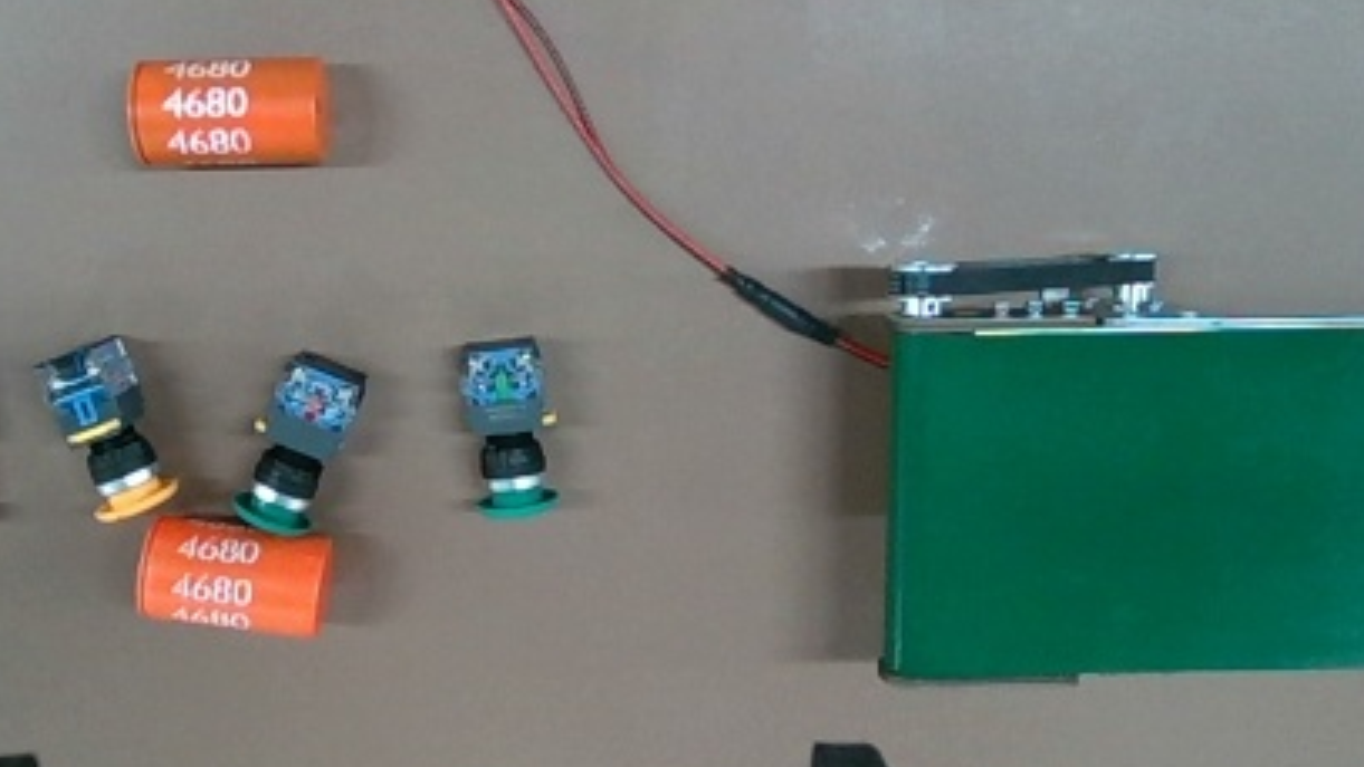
Width across the orange cylinder near 226,108, please.
Answer: 1.8 in
How big is the orange cylinder near 226,108 along its longest side?
Answer: It measures roughly 3.3 in.
What's the z-distance of the orange cylinder near 226,108 from the camera?
Answer: Roughly 21.4 in.
